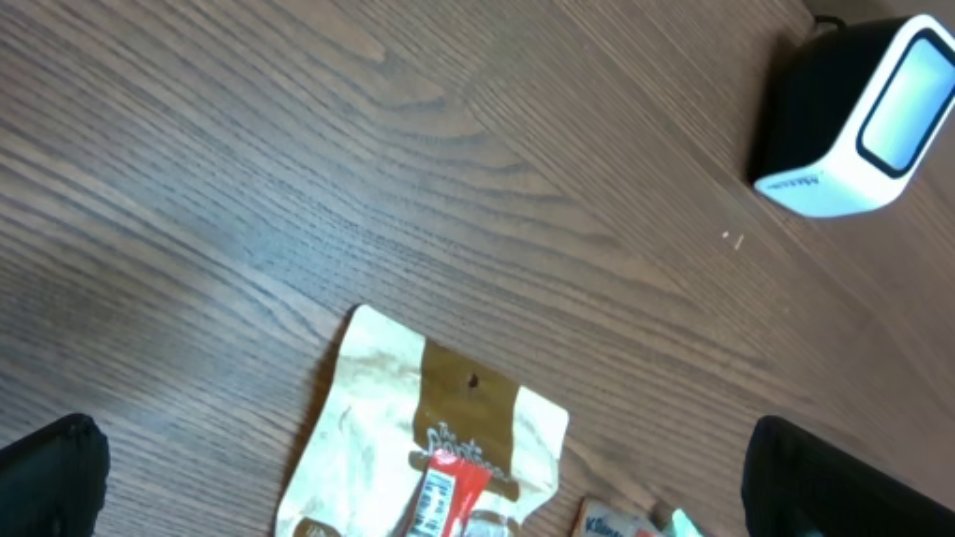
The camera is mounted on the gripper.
The end effector points straight at the barcode @ x=426, y=530 after shifting 0 inches right and 6 inches down.
The distance separating the beige snack bag @ x=418, y=401 from the fingertips is 8 inches.
Only counting the approach direction, the barcode @ x=426, y=530 is forward of the fingertip plane by 4 inches.
